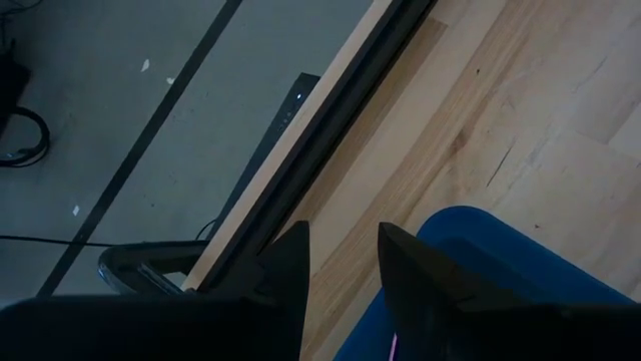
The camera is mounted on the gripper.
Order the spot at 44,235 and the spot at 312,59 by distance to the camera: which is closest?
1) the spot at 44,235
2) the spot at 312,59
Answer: 2) the spot at 312,59
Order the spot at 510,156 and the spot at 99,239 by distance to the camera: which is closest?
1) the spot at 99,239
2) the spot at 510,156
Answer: 2) the spot at 510,156
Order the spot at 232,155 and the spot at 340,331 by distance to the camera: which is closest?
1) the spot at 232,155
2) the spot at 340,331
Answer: 2) the spot at 340,331
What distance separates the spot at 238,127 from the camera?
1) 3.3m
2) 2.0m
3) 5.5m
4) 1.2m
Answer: 4) 1.2m
